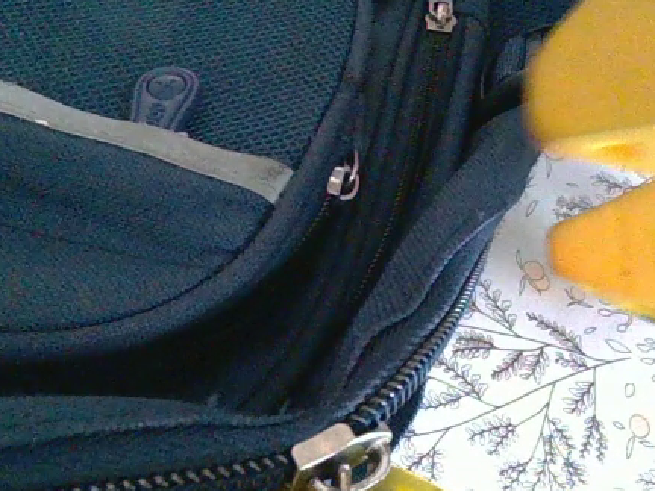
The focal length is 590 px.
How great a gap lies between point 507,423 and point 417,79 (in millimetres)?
118

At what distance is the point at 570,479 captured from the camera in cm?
19.4

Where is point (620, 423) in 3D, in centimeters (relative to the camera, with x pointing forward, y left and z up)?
(21.0, -10.8, -6.5)

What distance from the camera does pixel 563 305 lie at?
0.228 meters

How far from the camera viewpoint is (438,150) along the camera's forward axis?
6.81 inches

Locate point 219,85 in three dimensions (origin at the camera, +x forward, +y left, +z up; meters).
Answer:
(0.158, 0.028, 0.041)

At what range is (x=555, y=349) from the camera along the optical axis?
21.7 centimetres

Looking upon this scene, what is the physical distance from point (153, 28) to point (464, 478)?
0.161 meters

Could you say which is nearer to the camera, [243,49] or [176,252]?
[176,252]

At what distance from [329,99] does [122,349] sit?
0.276 feet

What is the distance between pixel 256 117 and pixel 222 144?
12mm

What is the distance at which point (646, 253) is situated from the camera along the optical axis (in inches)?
6.29

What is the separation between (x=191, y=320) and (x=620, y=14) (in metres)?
0.100

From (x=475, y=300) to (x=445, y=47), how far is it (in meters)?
0.089

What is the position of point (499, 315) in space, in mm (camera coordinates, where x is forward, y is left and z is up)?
(217, -64, -26)

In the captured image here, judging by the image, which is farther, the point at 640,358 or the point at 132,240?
the point at 640,358

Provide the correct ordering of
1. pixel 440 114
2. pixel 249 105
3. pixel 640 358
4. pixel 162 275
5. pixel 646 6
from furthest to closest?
pixel 640 358 > pixel 440 114 > pixel 249 105 > pixel 162 275 > pixel 646 6

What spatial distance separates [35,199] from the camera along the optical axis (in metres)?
0.137

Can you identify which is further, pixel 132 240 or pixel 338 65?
pixel 338 65

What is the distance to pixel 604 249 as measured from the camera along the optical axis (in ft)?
0.541

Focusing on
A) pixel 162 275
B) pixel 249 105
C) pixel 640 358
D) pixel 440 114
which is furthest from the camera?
pixel 640 358

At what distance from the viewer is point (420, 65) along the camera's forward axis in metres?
0.190

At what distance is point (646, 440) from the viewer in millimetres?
209
